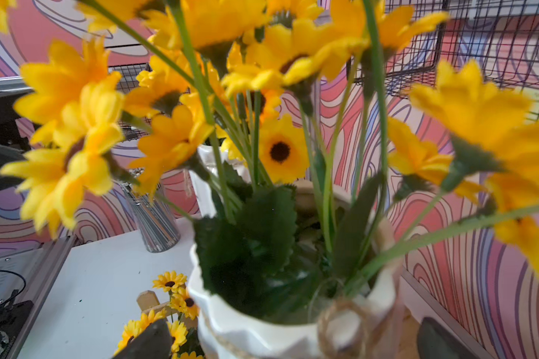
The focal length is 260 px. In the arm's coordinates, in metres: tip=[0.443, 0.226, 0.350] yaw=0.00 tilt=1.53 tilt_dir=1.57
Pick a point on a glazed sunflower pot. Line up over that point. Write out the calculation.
Glazed sunflower pot: pixel (289, 344)
Where the gripper would land: below the image
Gap right in the image: about -0.002 m
Gap up in the image: about -0.017 m, ignoring height (the point only appears above the landing spot because of the viewpoint)
Image right, in the arm's axes = (cos(yaw), sin(yaw)) = (cos(0.00), sin(0.00)) = (1.000, 0.000)
Image up, in the arm's axes = (-sin(yaw), cos(yaw)) = (0.000, 1.000)
Move = gap right * image right + gap up * image up = -0.002 * (1.000, 0.000) + (-0.017) * (0.000, 1.000) = (-0.002, -0.017) m
Goal = tip + move = (0.443, 0.226) + (-0.002, -0.017) = (0.441, 0.209) m
Length of the move = sqrt((-0.002)^2 + (-0.017)^2) = 0.017 m
Lined up already (within 0.02 m)? 0.017 < 0.02, so yes
